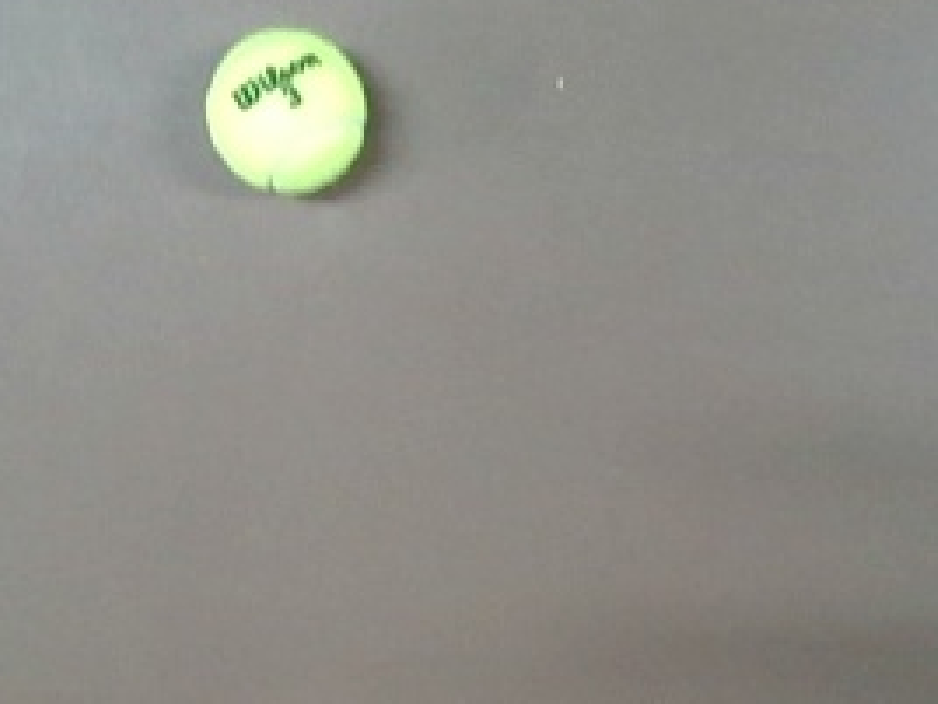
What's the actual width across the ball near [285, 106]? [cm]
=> 6.7
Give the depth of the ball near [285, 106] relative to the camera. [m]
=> 0.564
